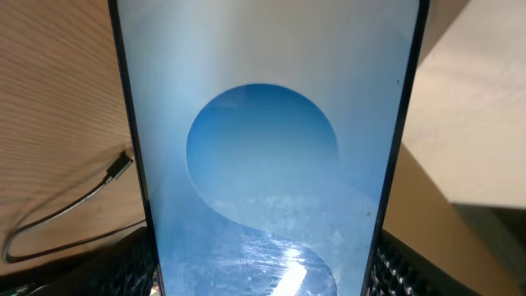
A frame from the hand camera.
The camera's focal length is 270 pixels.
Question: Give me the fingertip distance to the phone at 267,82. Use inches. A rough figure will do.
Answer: I'd put it at 2 inches.

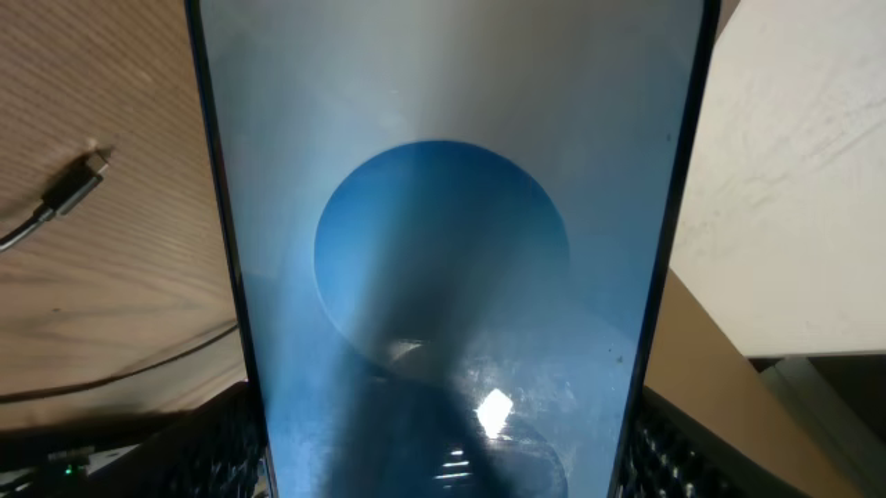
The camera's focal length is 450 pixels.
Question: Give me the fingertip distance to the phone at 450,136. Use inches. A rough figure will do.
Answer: I'd put it at 2 inches.

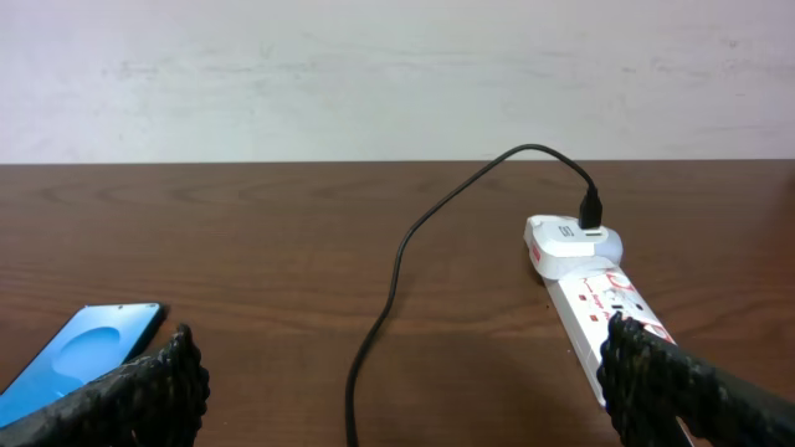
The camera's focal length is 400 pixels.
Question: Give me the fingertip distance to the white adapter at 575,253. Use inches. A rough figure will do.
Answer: I'd put it at 11 inches.

